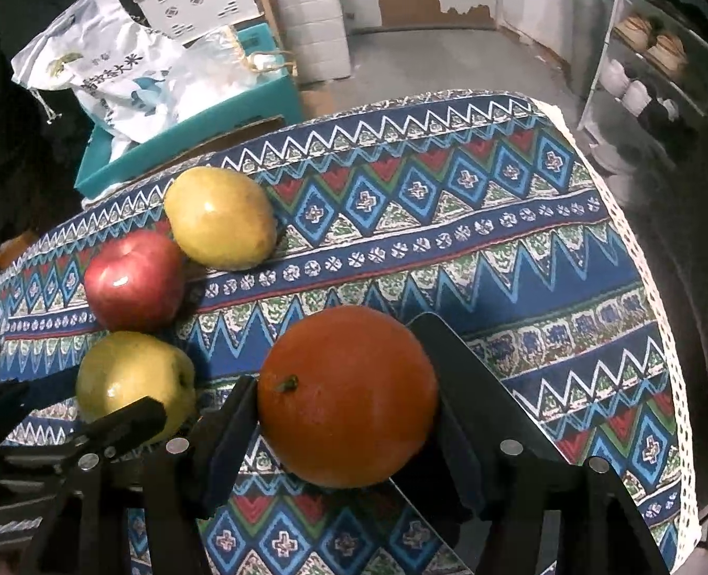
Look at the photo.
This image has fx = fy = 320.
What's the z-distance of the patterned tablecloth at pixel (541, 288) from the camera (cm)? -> 16.7 centimetres
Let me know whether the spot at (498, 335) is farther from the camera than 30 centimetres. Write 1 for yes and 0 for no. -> 0
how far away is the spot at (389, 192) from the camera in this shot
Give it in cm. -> 21.7 centimetres
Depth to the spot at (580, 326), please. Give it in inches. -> 5.9 inches
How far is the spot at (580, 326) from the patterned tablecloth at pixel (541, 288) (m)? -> 0.033 metres
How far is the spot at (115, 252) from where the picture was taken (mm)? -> 163 millimetres
